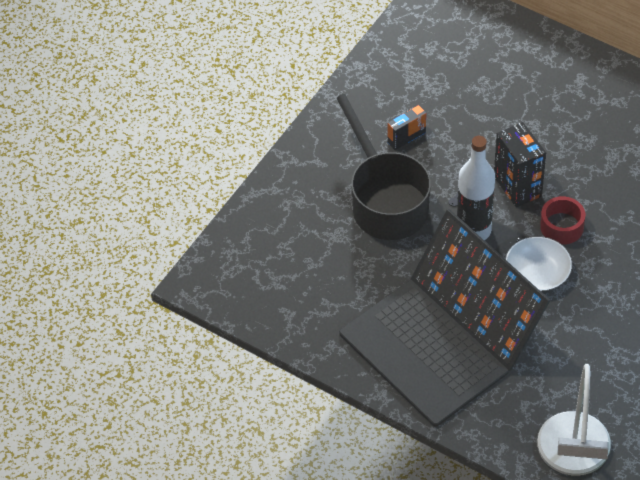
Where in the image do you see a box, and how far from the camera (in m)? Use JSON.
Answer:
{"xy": [406, 127], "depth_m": 5.122}

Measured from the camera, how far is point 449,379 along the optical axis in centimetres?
478.1

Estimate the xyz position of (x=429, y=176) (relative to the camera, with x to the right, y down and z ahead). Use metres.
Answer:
(0.236, -0.137, 4.994)

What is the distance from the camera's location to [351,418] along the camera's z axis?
19.061 ft

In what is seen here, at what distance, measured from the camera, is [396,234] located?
4996mm

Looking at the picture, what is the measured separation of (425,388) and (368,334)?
178 millimetres

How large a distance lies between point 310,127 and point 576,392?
89.8 centimetres

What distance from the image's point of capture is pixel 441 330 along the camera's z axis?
15.926 ft

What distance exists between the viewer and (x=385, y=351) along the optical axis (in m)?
4.826

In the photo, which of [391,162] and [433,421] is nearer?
[433,421]

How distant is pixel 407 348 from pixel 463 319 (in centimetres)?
13.4

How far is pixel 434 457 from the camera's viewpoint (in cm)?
573.8

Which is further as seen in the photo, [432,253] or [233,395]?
[233,395]

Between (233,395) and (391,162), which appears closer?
(391,162)

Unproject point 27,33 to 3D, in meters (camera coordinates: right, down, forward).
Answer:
(-0.831, -0.586, 6.594)

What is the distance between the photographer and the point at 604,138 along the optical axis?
5.170 metres

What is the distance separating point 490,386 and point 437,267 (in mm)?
284

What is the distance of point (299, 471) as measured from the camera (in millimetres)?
5721
